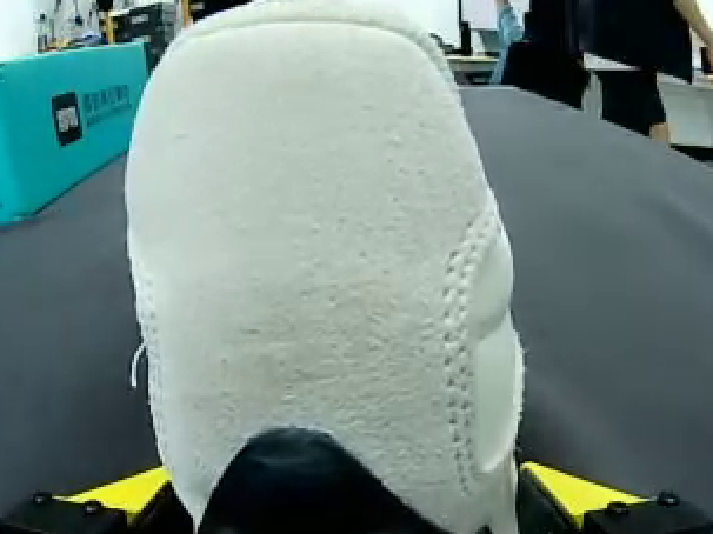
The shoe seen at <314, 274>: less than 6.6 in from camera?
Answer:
Yes.
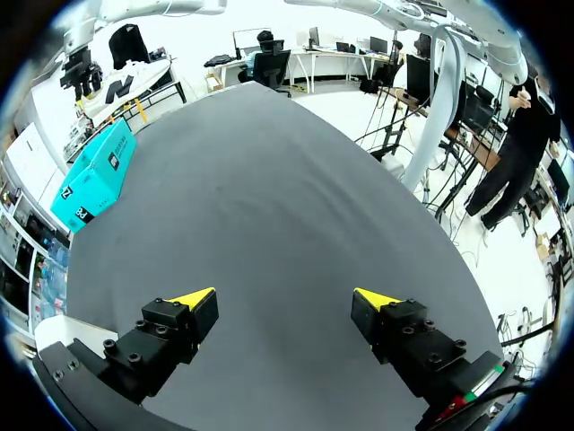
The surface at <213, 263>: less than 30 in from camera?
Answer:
Yes.
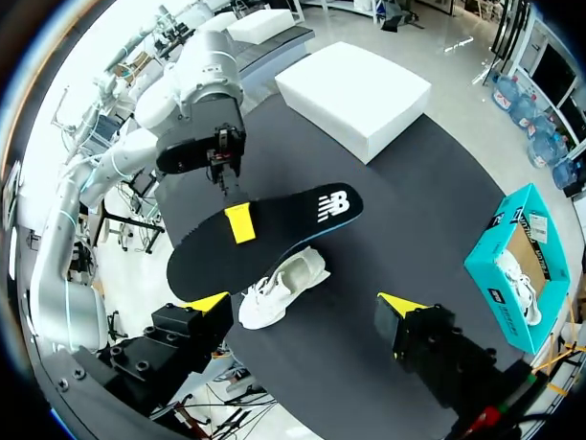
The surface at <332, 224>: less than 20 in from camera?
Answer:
Yes.
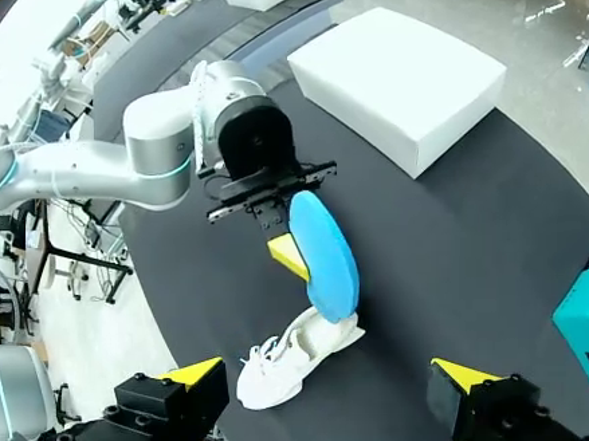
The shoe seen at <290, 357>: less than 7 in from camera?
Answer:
No.
